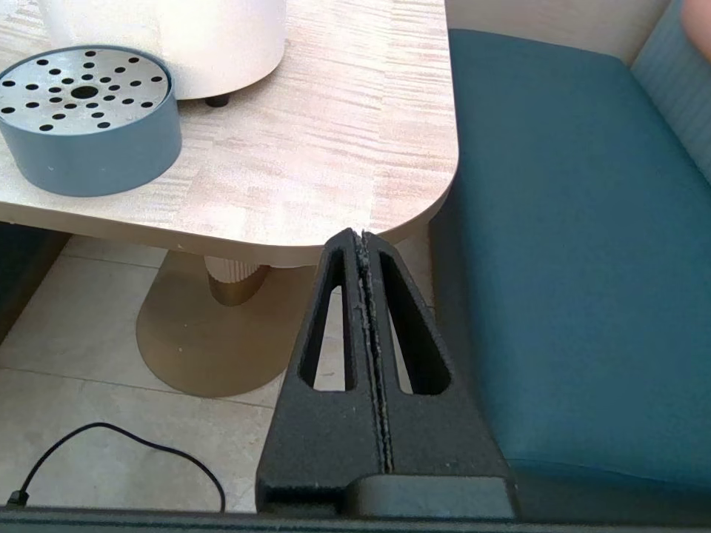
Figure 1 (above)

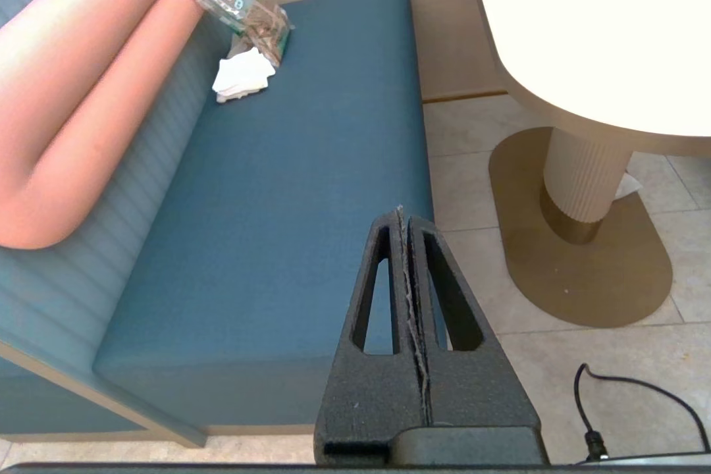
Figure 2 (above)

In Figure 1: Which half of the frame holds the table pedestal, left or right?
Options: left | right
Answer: left
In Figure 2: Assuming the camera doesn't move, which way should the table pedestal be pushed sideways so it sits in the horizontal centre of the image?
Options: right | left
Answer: left
